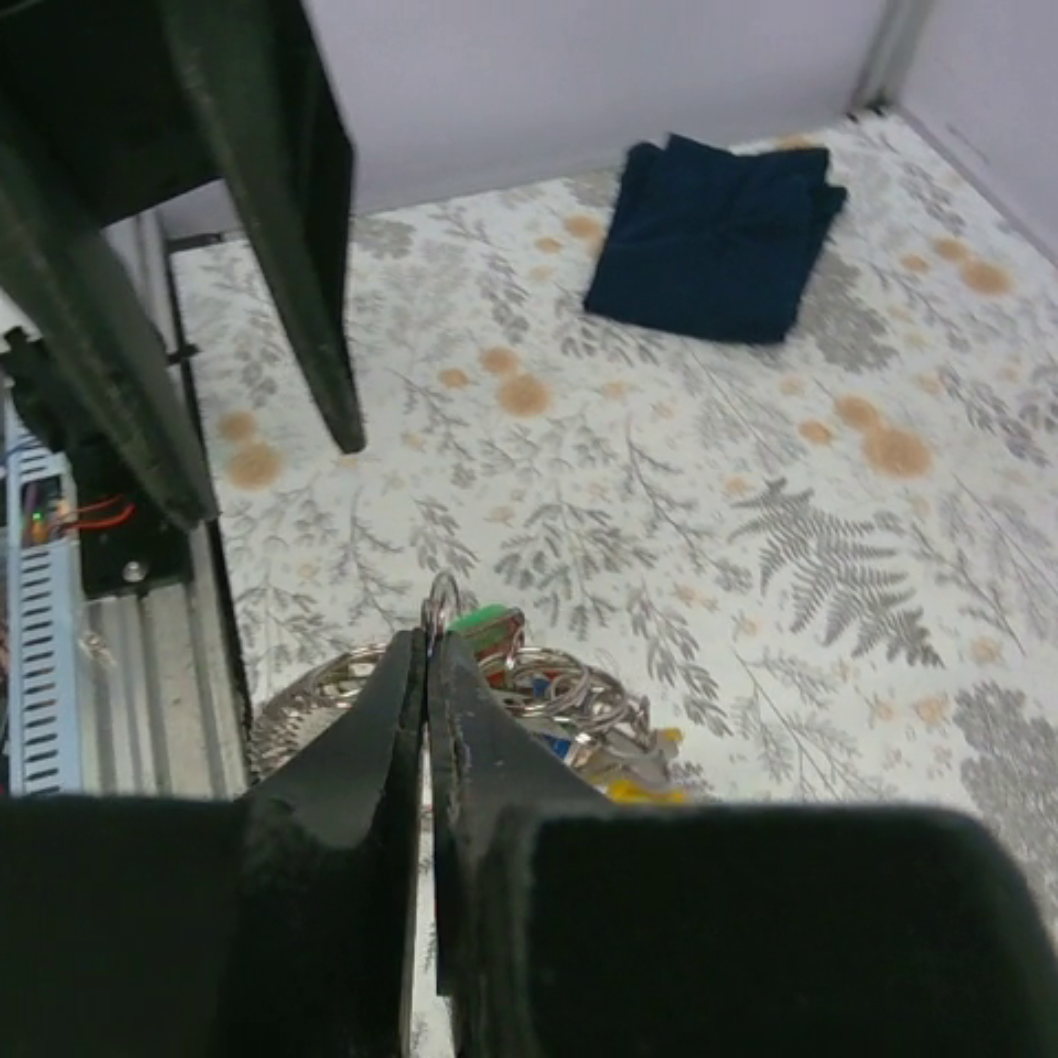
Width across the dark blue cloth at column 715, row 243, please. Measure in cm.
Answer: 17.2 cm
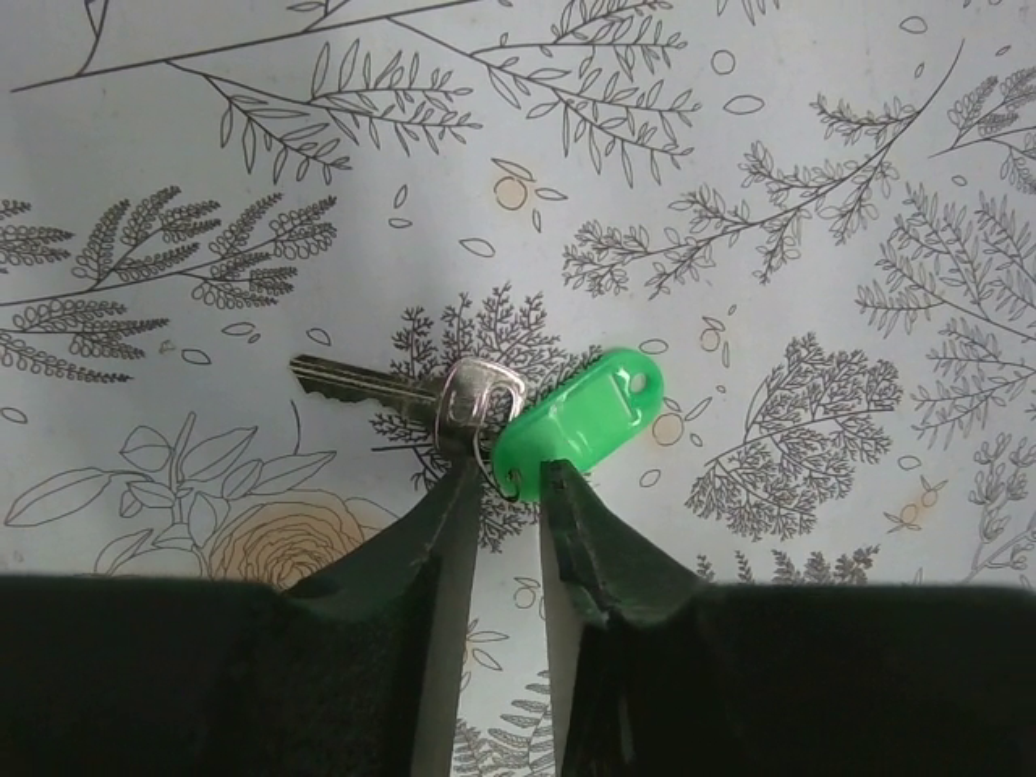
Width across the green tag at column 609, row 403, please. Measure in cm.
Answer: 2.1 cm
